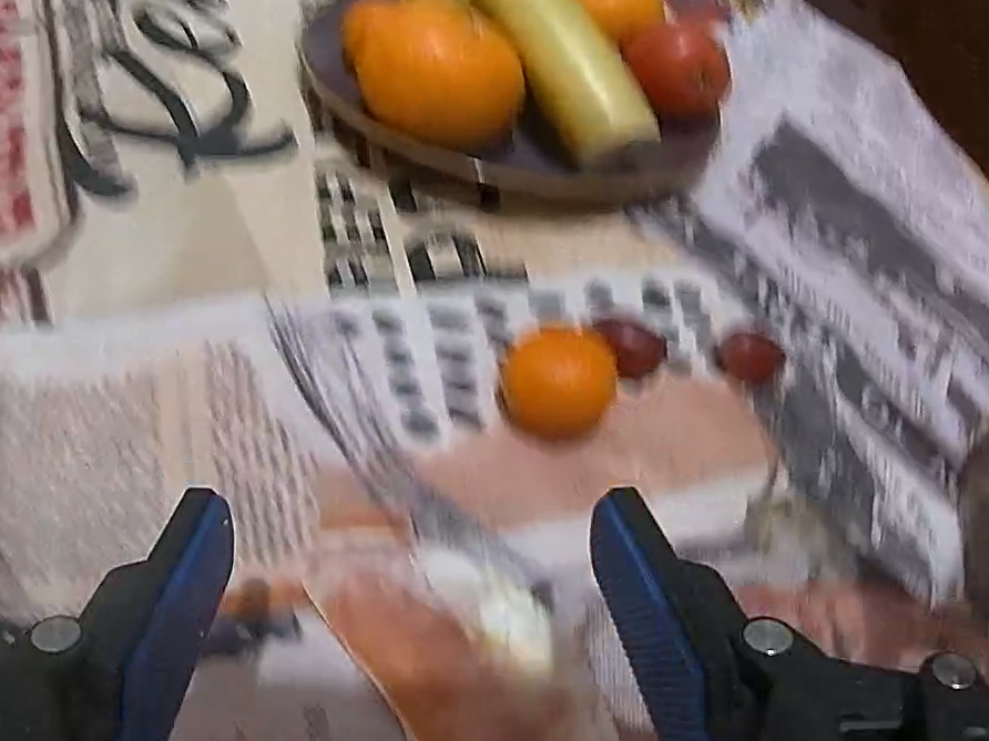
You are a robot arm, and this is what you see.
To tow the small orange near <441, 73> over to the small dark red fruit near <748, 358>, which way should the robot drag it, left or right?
right
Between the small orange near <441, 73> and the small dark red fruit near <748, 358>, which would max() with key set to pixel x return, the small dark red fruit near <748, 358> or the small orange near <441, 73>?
the small dark red fruit
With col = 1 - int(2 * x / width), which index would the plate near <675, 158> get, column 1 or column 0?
column 0
